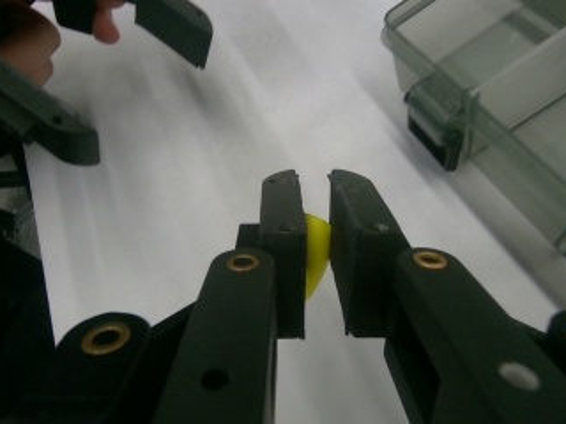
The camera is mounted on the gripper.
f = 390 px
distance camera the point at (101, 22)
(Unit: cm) Roughly 19.0 centimetres from the viewpoint.
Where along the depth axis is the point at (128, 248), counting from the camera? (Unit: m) I'd say 0.205 metres.
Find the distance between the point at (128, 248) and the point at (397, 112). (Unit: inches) Roughly 6.0 inches.
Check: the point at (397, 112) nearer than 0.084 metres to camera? nope
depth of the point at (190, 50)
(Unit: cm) The depth is 18.0 centimetres.
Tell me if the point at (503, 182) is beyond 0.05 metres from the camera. yep
